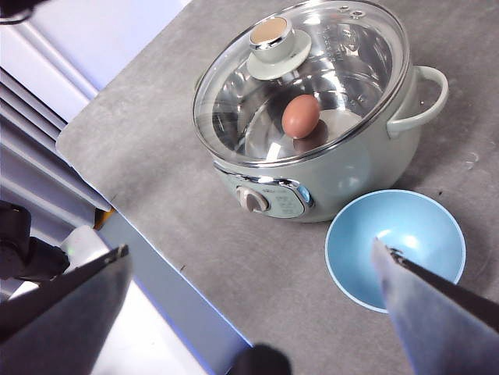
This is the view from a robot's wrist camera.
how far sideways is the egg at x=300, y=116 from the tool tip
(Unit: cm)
right 5.3cm
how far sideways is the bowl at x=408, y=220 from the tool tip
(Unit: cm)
right 15.6cm
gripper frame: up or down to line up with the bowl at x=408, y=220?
down
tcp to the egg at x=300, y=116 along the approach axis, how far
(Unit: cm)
approximately 29.9cm
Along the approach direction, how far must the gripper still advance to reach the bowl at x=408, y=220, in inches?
approximately 8.2in
